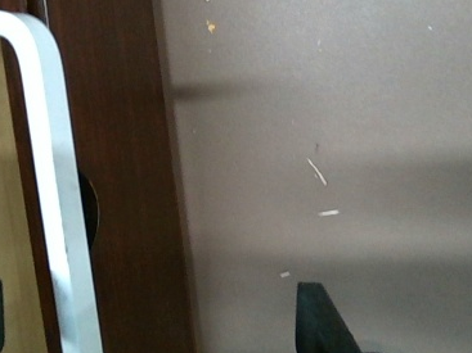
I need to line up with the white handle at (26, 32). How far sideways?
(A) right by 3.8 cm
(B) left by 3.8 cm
(B) left by 3.8 cm
